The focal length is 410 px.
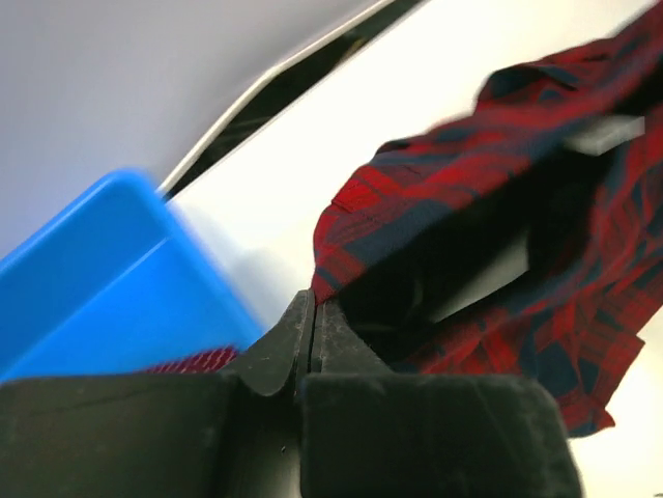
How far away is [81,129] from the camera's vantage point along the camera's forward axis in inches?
18.57

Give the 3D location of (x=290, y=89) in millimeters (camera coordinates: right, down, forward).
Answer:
(-69, -261, 639)

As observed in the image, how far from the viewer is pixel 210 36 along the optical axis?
0.497 meters

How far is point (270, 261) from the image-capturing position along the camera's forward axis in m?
0.539

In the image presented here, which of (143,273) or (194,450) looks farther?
(143,273)

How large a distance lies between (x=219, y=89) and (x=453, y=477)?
62.6 centimetres

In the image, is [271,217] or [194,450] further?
[271,217]

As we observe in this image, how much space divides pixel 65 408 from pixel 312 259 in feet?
1.635

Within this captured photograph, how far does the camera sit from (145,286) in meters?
0.562

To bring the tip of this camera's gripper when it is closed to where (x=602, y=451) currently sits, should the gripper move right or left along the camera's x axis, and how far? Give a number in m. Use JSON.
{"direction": "right", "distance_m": 0.286}

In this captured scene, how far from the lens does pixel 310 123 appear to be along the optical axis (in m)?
0.592

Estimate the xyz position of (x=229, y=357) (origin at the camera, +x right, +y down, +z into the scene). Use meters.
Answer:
(-0.124, 0.121, 0.478)

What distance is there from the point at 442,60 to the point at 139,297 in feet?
1.800

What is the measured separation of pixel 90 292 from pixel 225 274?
0.656ft

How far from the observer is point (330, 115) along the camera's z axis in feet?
1.936

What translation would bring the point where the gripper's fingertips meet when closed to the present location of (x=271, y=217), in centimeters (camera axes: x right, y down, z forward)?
(-8.0, -6.8, 40.9)

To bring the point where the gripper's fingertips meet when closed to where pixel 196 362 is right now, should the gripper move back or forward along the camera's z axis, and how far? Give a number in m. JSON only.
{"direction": "forward", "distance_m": 0.332}

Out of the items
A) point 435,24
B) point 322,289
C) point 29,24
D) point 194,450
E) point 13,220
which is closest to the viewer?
point 194,450

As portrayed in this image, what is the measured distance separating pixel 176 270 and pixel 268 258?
134 mm

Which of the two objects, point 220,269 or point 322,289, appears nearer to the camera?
point 322,289

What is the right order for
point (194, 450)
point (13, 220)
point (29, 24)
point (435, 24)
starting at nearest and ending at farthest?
point (194, 450)
point (29, 24)
point (13, 220)
point (435, 24)

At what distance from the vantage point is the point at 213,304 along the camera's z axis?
1.762 ft

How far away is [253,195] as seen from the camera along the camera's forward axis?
573 mm

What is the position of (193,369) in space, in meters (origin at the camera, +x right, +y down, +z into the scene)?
(-0.164, 0.133, 0.468)

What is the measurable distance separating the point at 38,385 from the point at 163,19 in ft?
1.682

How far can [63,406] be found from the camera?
33 millimetres

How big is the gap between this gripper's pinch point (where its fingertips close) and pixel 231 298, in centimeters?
27.0
